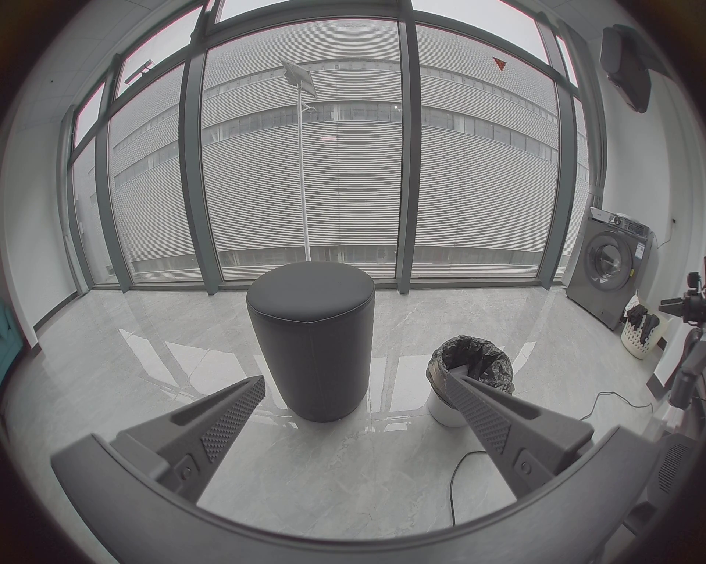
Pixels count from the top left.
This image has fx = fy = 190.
3D distance between the spot at [426, 281] and the spot at [332, 411]: 110.8 centimetres
the spot at [497, 310] to the spot at [211, 243] straight line: 207.3 centimetres
lens-to-spot at [445, 420] distance: 49.0 centimetres
which farther the spot at [426, 281] vs the spot at [341, 406]: The spot at [426, 281]
depth reading for the spot at [393, 205]: 115.5 centimetres
depth of the spot at [211, 243]: 120.4 centimetres
depth of the spot at [497, 310]: 107.7 centimetres
